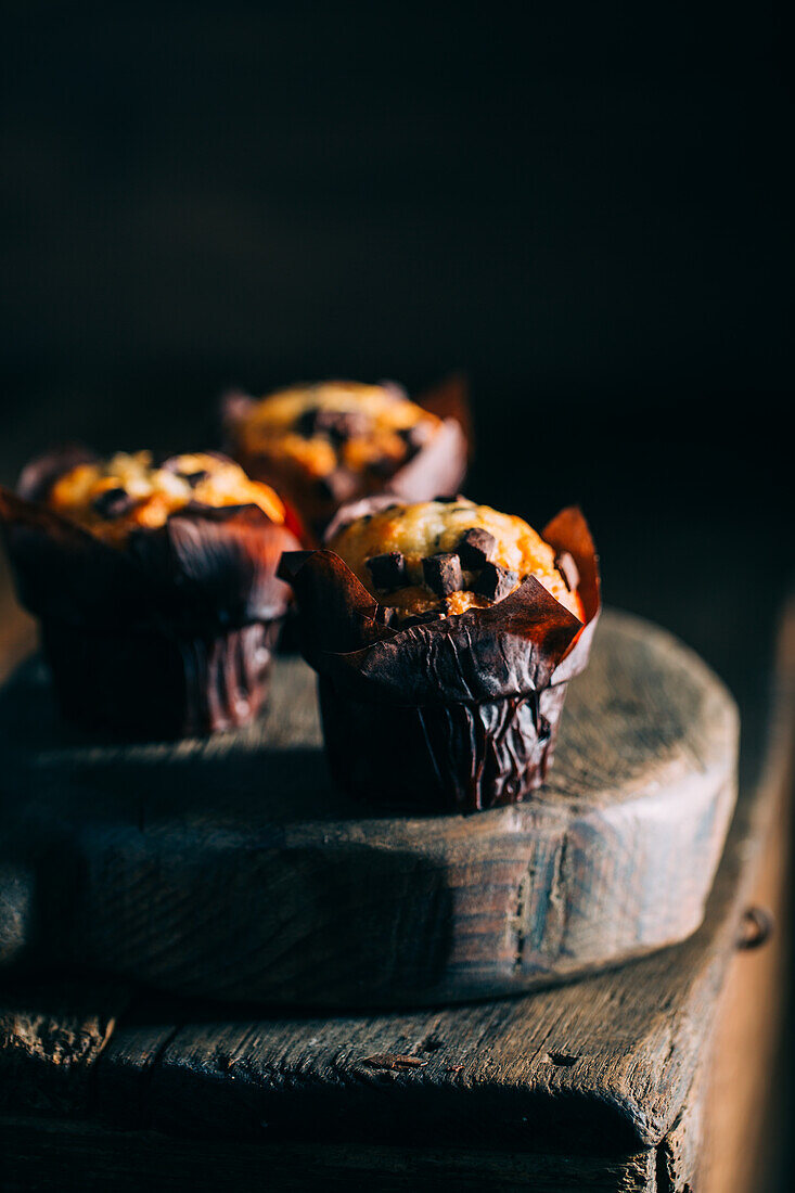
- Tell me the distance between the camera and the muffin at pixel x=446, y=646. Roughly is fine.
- 46 cm
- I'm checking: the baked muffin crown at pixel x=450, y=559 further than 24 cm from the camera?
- yes
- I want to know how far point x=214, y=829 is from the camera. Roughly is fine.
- 49 cm
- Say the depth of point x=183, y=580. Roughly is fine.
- 51 cm
